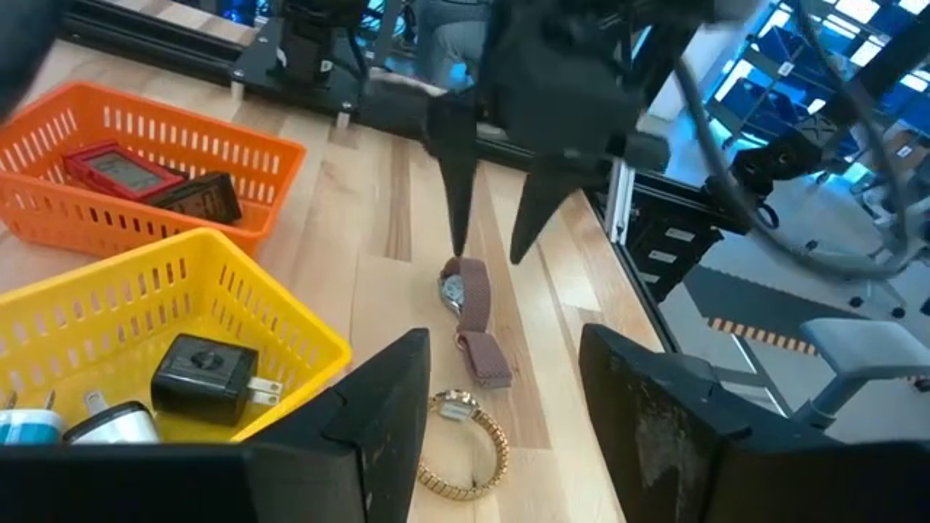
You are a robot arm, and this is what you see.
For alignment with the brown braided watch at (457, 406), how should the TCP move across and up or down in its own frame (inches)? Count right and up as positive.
(-0.7, -4.7)
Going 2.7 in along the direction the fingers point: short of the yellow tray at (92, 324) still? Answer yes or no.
yes
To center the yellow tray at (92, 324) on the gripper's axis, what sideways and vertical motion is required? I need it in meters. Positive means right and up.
(-0.190, -0.047)
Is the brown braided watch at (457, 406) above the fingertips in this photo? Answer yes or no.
no
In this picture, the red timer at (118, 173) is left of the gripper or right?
left
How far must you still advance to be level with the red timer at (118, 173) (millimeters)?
203
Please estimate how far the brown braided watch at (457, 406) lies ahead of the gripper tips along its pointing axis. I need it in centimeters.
13.8
